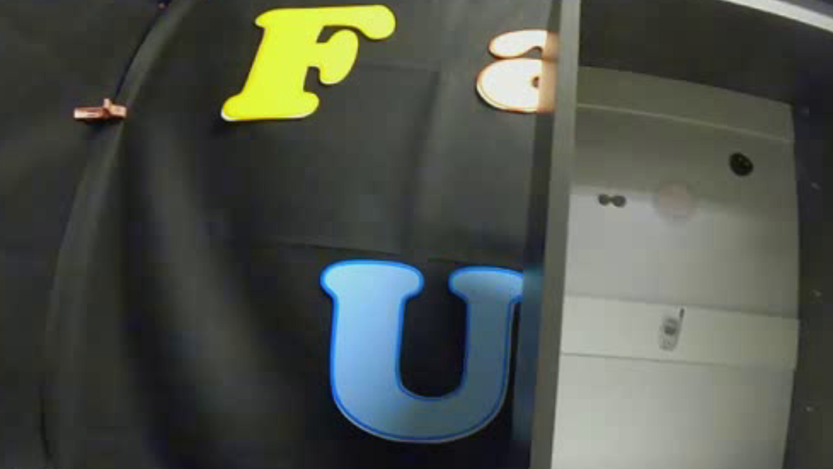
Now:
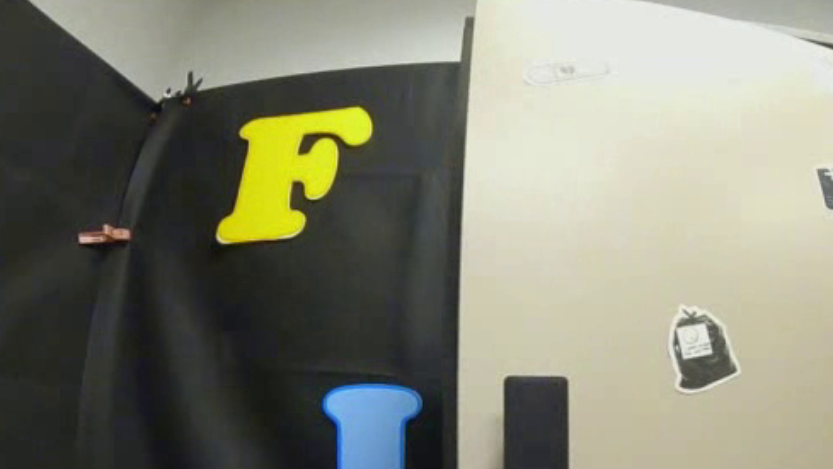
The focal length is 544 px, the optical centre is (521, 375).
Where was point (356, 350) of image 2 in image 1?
[357, 227]
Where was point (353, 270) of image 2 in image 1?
[358, 151]
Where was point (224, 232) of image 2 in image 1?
[230, 110]
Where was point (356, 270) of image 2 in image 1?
[362, 151]
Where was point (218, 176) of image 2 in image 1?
[228, 59]
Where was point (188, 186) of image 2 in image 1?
[193, 68]
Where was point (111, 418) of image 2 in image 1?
[85, 299]
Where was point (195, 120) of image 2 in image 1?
[206, 9]
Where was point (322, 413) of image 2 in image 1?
[319, 287]
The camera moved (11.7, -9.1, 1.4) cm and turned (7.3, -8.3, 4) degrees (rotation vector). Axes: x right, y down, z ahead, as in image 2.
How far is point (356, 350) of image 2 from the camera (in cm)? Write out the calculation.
Same point in image 1: (357, 227)
Lens distortion: too large to triangulate
Estimated depth ≈ 82.3 cm
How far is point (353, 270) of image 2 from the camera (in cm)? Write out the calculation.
Same point in image 1: (358, 151)
Lens distortion: too large to triangulate
Estimated depth ≈ 84.1 cm
